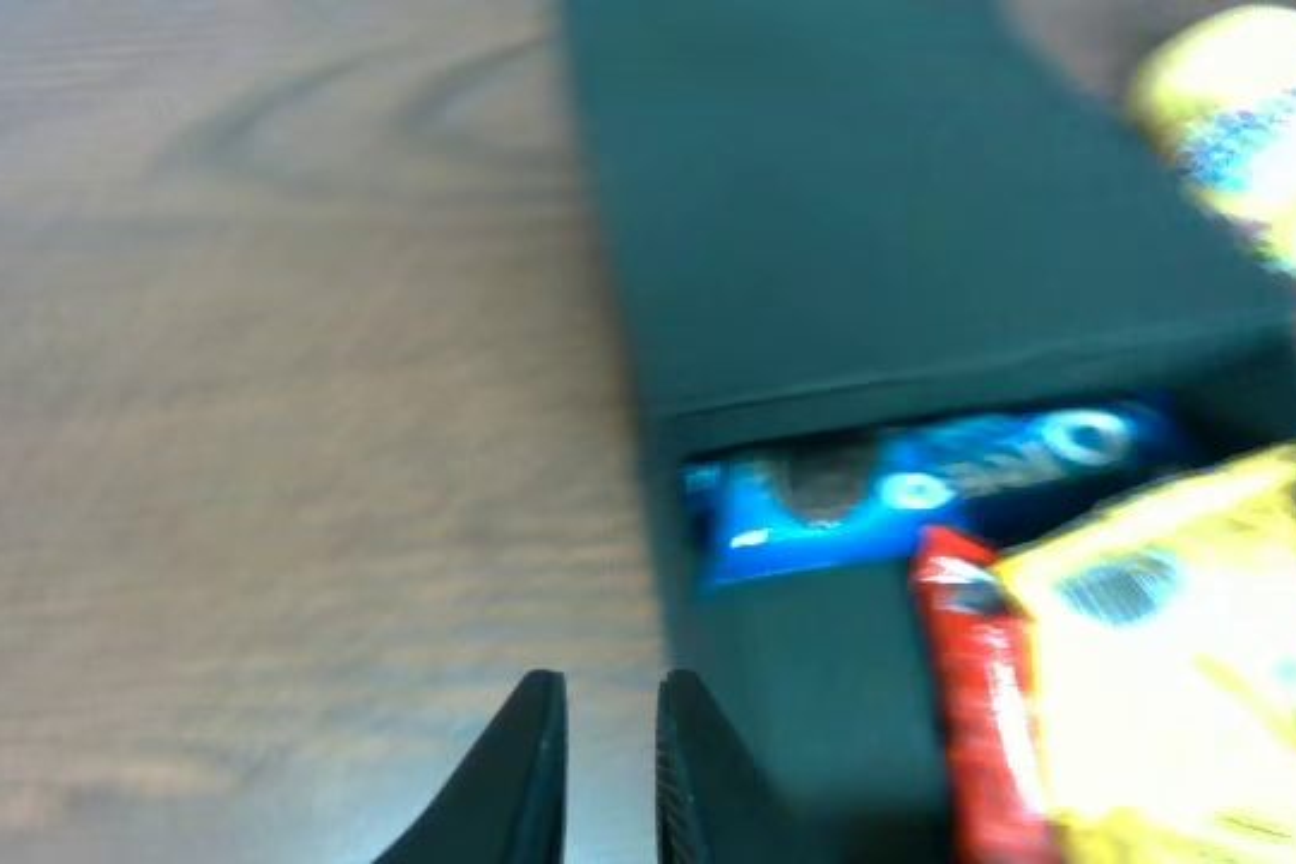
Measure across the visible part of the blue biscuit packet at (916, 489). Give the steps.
True span ~ 16.9 cm
Edge pixels: (701, 520), (1193, 451)
Span in the image = sqrt((1193 - 701)**2 + (520 - 451)**2) = 497 px
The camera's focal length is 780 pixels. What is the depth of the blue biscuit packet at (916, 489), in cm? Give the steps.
Distance from the camera = focal length * true span / span in the image = 780 * 16.9 / 497 = 26.5 cm
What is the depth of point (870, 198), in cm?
27.4
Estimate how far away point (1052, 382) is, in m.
0.25
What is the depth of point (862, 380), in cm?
22.4
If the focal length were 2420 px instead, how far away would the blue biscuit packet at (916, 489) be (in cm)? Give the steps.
Distance from the camera = focal length * true span / span in the image = 2420 * 16.9 / 497 = 82.3 cm
